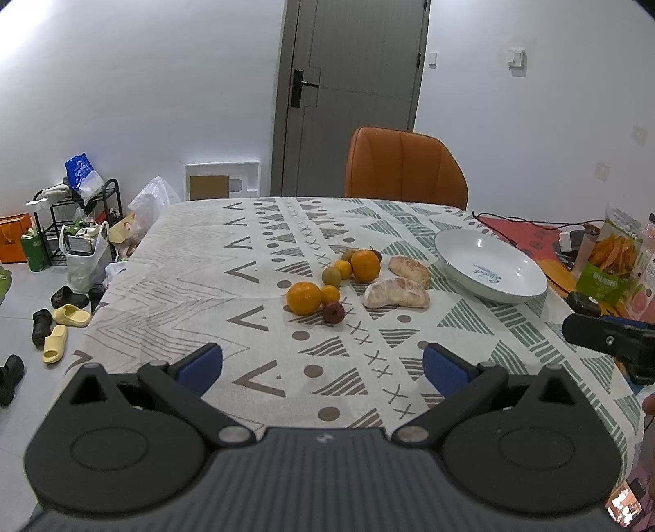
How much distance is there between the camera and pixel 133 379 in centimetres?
8.1

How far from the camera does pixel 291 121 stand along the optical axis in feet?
5.354

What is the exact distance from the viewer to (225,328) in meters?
0.304

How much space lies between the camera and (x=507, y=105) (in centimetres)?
100.3

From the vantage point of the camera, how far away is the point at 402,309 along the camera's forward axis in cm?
36.6

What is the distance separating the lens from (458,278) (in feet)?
1.312

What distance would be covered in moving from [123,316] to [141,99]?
1.703 meters

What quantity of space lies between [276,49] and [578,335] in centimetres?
184.9

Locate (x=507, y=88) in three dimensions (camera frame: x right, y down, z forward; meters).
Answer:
(0.802, -0.810, 0.968)

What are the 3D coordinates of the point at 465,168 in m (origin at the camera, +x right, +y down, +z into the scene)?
(0.718, -0.531, 1.368)

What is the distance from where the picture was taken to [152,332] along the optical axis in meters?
0.280

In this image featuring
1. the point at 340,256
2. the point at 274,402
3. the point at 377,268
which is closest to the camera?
the point at 274,402

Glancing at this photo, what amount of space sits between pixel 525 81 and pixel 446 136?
63.6cm

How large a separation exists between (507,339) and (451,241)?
0.218m

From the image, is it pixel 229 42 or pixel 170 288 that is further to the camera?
pixel 229 42

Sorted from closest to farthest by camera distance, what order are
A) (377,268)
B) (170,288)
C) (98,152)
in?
(170,288), (377,268), (98,152)

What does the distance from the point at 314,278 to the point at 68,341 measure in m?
1.411

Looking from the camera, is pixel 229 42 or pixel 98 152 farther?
pixel 98 152

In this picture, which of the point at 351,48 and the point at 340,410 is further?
the point at 351,48

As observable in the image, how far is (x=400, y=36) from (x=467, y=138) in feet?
2.773

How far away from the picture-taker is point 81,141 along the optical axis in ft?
4.300

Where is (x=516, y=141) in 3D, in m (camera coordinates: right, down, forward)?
(0.805, -0.553, 1.004)

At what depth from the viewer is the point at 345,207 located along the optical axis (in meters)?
0.635
